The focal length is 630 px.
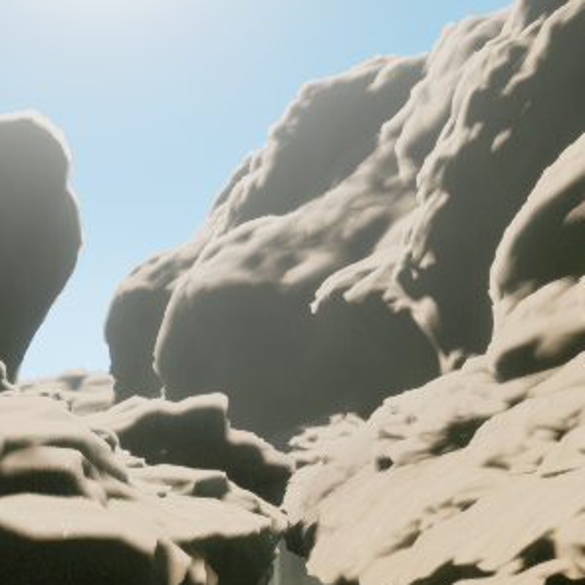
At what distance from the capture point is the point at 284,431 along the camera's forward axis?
202 feet

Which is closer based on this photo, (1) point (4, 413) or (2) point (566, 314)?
(1) point (4, 413)

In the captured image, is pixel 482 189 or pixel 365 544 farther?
pixel 482 189

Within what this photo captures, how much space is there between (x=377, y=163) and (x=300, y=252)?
15157mm

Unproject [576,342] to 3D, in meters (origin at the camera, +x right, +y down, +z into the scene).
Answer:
(11.18, 1.92, 24.57)

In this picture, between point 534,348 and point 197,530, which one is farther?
point 534,348

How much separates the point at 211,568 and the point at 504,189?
42847 mm

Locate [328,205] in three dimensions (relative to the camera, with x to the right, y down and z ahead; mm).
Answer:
(4663, -11053, 79199)

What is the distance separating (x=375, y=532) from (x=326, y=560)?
303 centimetres

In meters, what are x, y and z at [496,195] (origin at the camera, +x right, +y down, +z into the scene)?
(15.60, -7.43, 47.39)

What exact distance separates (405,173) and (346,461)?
4086 cm

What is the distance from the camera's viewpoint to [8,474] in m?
7.20

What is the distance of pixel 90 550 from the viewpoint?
629 cm

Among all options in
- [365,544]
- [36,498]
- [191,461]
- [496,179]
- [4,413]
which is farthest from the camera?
[496,179]

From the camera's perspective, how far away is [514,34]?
49.5 meters

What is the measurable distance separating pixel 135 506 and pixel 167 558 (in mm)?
1107

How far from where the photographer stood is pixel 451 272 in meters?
49.2

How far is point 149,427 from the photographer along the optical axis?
31.8 meters

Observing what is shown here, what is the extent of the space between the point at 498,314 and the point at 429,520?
13629mm

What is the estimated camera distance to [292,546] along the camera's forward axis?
35093 millimetres

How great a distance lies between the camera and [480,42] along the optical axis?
65.2 metres

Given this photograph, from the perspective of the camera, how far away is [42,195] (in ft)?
136

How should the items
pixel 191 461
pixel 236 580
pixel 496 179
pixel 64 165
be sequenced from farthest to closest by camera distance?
pixel 496 179
pixel 64 165
pixel 191 461
pixel 236 580
